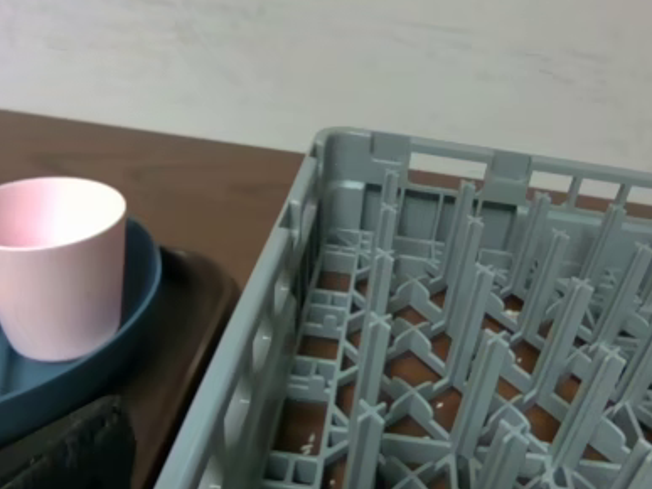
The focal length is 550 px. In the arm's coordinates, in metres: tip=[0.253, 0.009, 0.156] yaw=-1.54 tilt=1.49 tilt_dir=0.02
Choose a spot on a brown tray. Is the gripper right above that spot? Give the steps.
Brown tray: at (197, 292)
Where the gripper would land: below the picture
Gap right in the picture: about -0.112 m
Gap up in the picture: about 0.239 m
Picture right, in the arm's axes = (cos(yaw), sin(yaw)) = (cos(-1.54), sin(-1.54)) = (0.031, -1.000)
Picture up, in the arm's axes = (-sin(yaw), cos(yaw)) = (1.000, 0.031)
Move = gap right * picture right + gap up * picture up = -0.112 * (0.031, -1.000) + 0.239 * (1.000, 0.031) = (0.236, 0.119) m
Goal = tip + move = (0.253, 0.009) + (0.236, 0.119) = (0.489, 0.128) m
Length of the move = sqrt(0.236^2 + 0.119^2) = 0.264 m
Lined up (within 0.02 m)? 0.264 >= 0.02, so no
